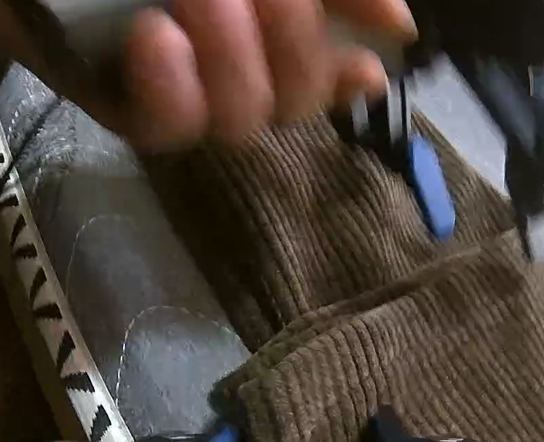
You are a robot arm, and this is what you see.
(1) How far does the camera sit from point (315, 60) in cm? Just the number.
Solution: 12.9
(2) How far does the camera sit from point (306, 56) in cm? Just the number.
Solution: 12.8
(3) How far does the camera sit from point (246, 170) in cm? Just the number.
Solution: 23.6
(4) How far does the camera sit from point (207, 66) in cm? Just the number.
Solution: 12.0
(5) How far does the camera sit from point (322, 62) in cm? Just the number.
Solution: 13.2
